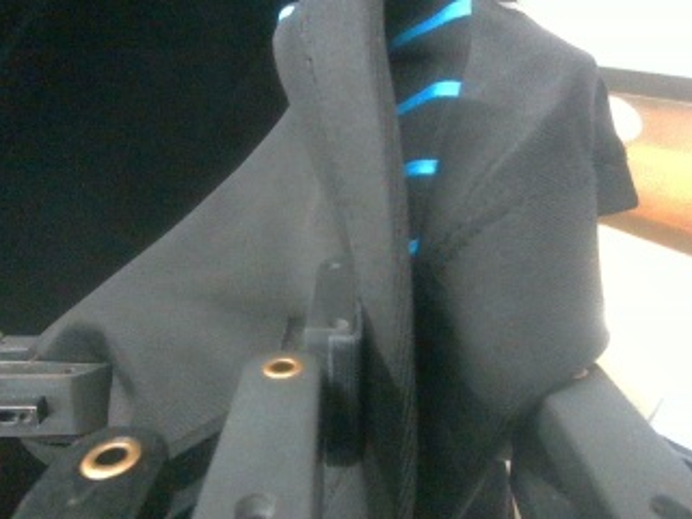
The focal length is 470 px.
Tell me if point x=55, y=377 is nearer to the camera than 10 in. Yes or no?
yes
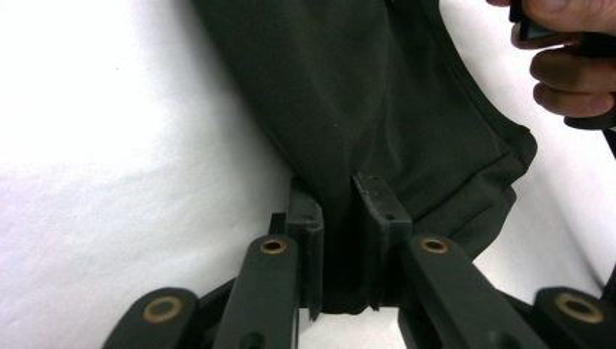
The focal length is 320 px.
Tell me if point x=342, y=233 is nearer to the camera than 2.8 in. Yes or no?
no
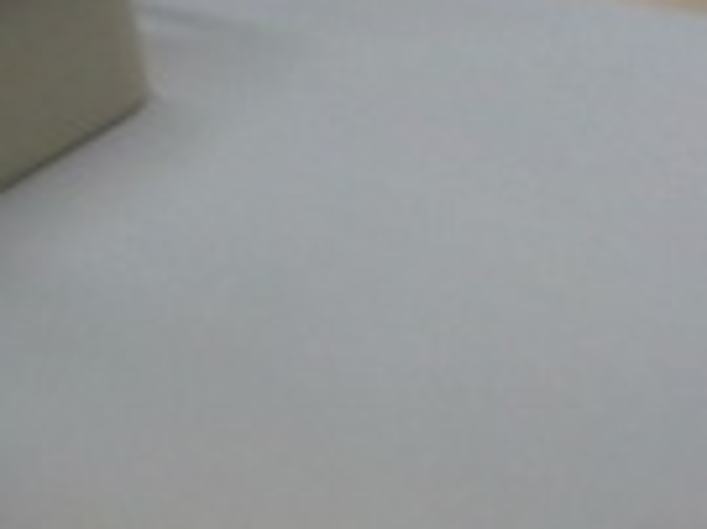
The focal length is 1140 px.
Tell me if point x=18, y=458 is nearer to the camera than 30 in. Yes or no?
yes
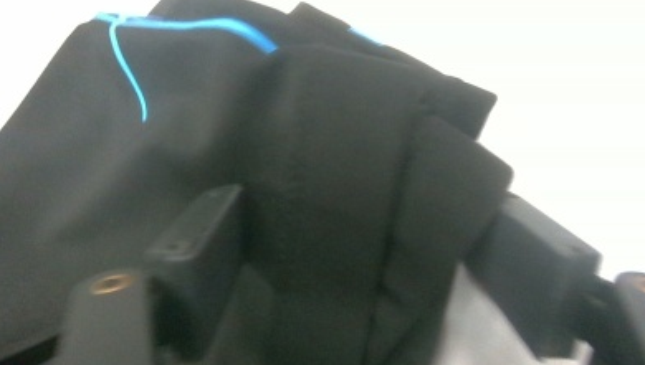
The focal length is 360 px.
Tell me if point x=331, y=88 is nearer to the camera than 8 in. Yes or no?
yes
